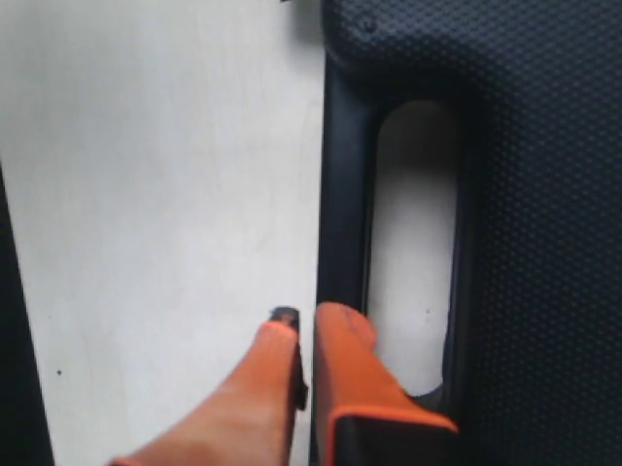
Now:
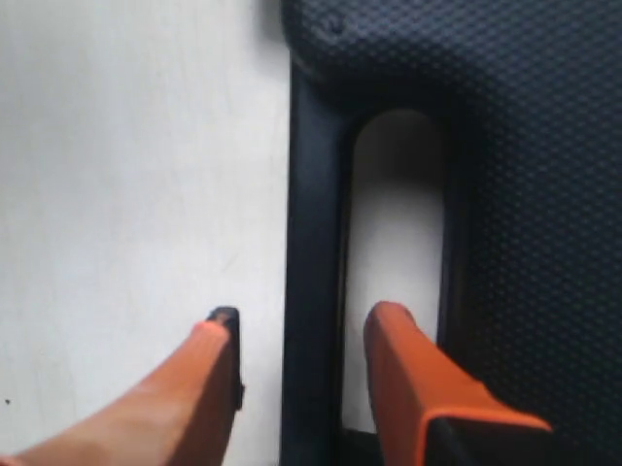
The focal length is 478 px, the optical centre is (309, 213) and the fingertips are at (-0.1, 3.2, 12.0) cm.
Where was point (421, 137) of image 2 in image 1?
[438, 127]
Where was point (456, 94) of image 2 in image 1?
[469, 82]
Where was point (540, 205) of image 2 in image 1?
[538, 184]
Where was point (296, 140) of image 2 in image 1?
[327, 126]
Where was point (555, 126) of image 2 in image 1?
[553, 108]
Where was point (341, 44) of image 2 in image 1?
[373, 40]
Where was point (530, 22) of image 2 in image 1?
[533, 20]
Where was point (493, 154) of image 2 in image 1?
[500, 134]
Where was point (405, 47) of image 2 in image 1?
[428, 42]
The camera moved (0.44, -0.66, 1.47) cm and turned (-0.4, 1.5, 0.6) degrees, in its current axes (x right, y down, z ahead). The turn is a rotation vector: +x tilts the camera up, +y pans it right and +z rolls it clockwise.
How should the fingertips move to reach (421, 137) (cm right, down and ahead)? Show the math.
Match in image 1: (438, 127)
Lens distortion: small
With the camera's turn undone = (438, 127) rotated by (0.4, -1.5, -0.6) degrees = (424, 123)
Disparity in y = 123 - 137 = -14 px
Pixels from centre = 123 - 213 = -90 px
Depth = (focal length × move down - pixels from centre × move ahead) / disparity = (478 × (-0.66) - (-90) × 1.47) / (-14) = (-315.48 - (-132.3)) / (-14) = -183.18 / (-14) = 13.1 cm
Right of the camera = (x - centre x) × depth / focal length = (421 - 309) × 13.1 / 478 = 3.1 cm
Down from the camera = (y - centre y) × depth / focal length = (137 - 213) × 13.1 / 478 = -2.1 cm
From the fingertips = (right, down, depth) - fingertips = (3.1, -2.1, 13.1) - (-0.1, 3.2, 12.0) = (3.2, -5.3, 1.1) cm
Between the fingers? no
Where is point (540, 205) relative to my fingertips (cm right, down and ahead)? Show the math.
Match in image 1: (538, 184)
Lens distortion: small
With the camera's turn undone = (538, 184) rotated by (0.4, -1.5, -0.6) degrees = (523, 179)
Disparity in y = 179 - 205 = -26 px
Pixels from centre = 179 - 213 = -34 px
Depth = (focal length × move down - pixels from centre × move ahead) / disparity = (478 × (-0.66) - (-34) × 1.47) / (-26) = (-315.48 - (-49.98)) / (-26) = -265.5 / (-26) = 10.2 cm
Right of the camera = (x - centre x) × depth / focal length = (540 - 309) × 10.2 / 478 = 4.9 cm
Down from the camera = (y - centre y) × depth / focal length = (205 - 213) × 10.2 / 478 = -0.2 cm
From the fingertips = (right, down, depth) - fingertips = (4.9, -0.2, 10.2) - (-0.1, 3.2, 12.0) = (5.0, -3.4, -1.8) cm
Between the fingers? no
